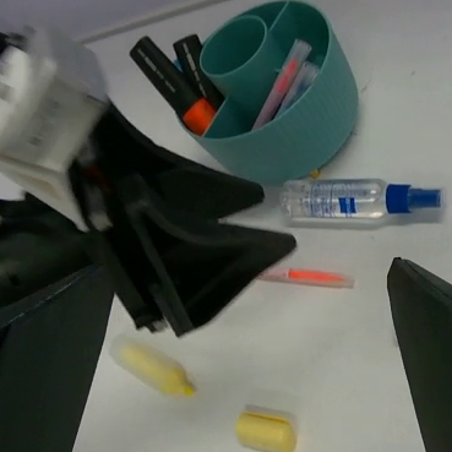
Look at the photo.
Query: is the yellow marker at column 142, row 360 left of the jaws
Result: Yes
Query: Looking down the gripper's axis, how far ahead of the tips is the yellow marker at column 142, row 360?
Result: About 8.8 centimeters
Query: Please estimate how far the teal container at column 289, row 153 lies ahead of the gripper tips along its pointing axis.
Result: About 20.3 centimeters
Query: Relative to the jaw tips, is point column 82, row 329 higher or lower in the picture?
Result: Lower
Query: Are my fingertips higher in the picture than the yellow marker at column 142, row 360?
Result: Yes
